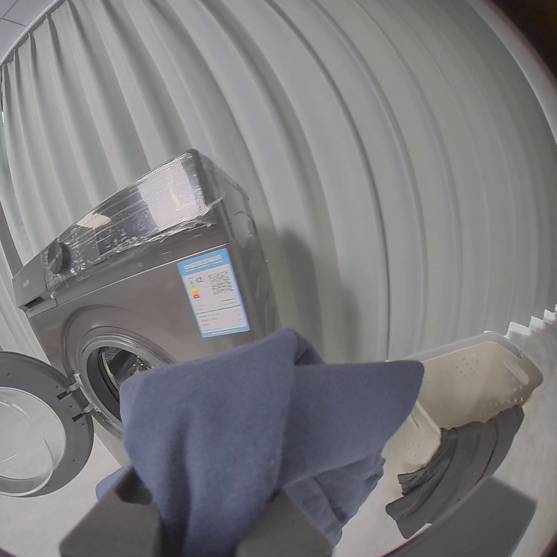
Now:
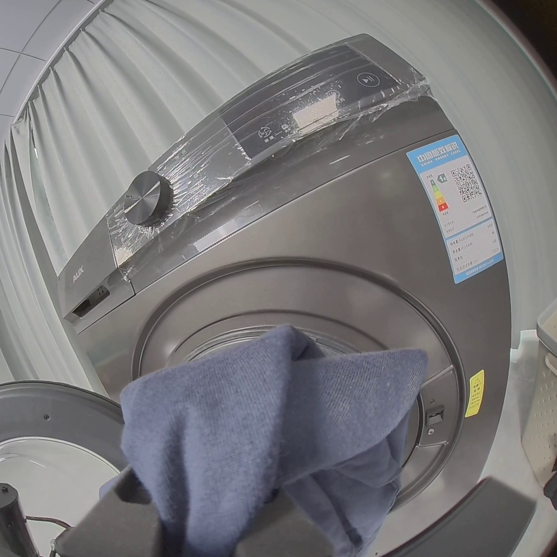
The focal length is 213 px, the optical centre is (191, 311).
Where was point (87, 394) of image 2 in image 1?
[33, 360]
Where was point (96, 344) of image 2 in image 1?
[39, 328]
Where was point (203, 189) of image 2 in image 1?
[82, 263]
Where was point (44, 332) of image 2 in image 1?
[2, 297]
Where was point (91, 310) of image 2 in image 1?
[34, 307]
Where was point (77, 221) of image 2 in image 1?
[35, 200]
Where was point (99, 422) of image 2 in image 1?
[40, 378]
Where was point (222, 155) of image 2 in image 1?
[90, 247]
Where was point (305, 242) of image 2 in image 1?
[126, 301]
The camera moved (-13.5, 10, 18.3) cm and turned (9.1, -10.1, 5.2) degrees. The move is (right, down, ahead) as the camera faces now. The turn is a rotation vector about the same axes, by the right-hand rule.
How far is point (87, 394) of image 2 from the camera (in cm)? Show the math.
In image 1: (33, 360)
Lens distortion: too large to triangulate
Depth by eye ~ 30.3 cm
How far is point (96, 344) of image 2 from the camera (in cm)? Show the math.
In image 1: (39, 328)
Lens distortion: too large to triangulate
Depth by eye ~ 35.5 cm
